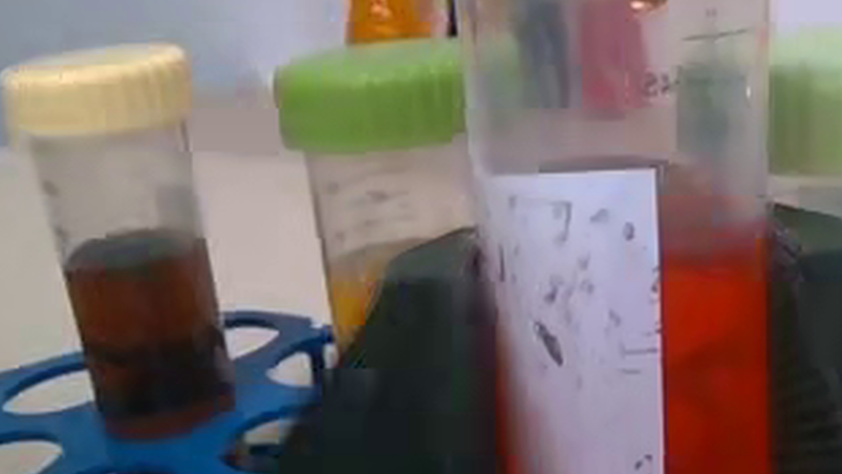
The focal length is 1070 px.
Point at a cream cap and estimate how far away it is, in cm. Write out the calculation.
Position in the image: (134, 88)
Edge pixels: (5, 103), (191, 80)
Size in pixels = √((191 − 5)² + (103 − 80)²) = 187 px
Actual size ≈ 3.3 cm
Distance from the camera = focal length × actual size ÷ size in pixels = 1070 × 3.3 ÷ 187 = 18.9 cm
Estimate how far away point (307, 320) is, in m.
0.26
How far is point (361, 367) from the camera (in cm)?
7.6
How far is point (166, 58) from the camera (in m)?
0.20
